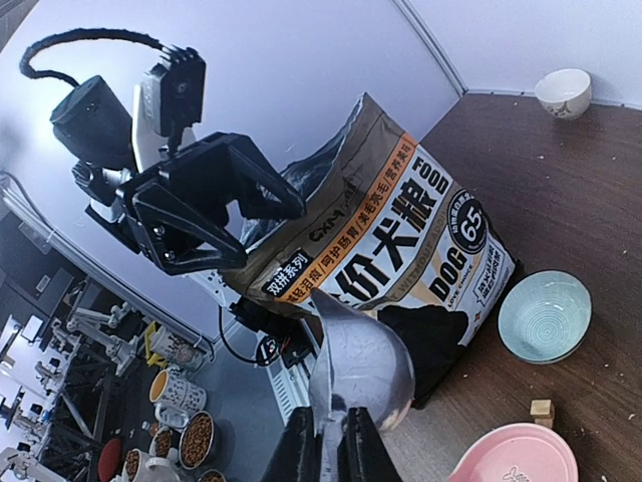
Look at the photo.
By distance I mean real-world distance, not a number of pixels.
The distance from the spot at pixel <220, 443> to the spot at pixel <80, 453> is 3374 millimeters.
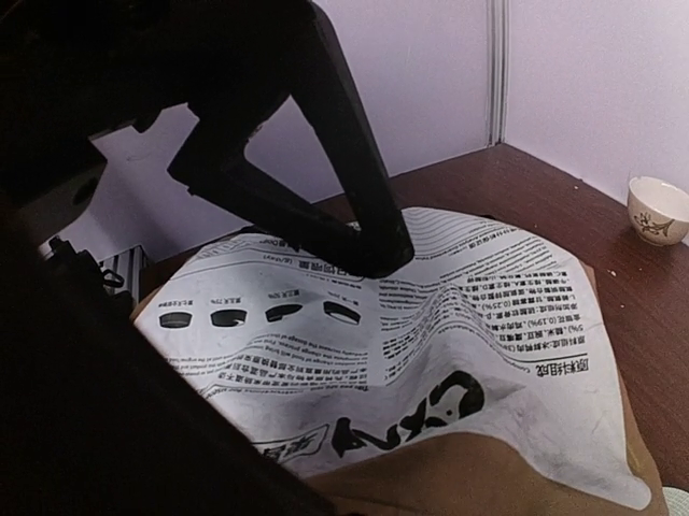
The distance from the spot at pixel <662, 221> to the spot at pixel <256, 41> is 498 millimeters.
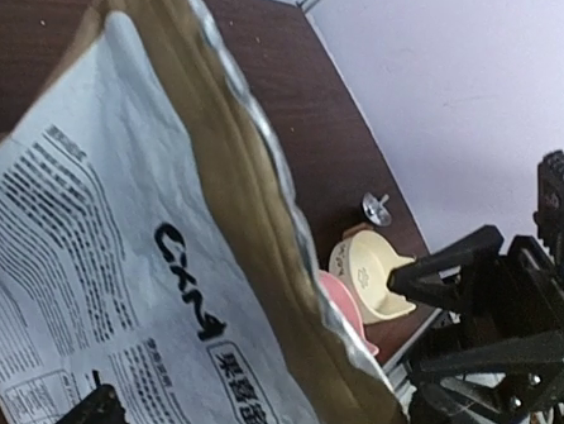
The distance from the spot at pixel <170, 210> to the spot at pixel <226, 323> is 42 millimeters.
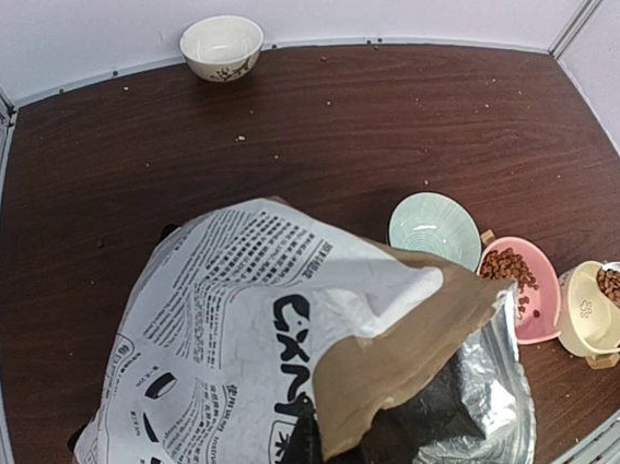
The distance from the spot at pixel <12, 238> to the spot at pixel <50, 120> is 196 millimeters.
